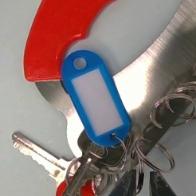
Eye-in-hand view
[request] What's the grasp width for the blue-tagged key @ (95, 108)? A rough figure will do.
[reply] 2 cm.
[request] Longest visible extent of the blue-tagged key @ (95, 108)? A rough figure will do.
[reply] 5 cm.
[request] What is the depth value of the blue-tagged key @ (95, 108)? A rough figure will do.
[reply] 15 cm.
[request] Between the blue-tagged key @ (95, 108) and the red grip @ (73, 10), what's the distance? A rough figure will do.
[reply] 5 cm.
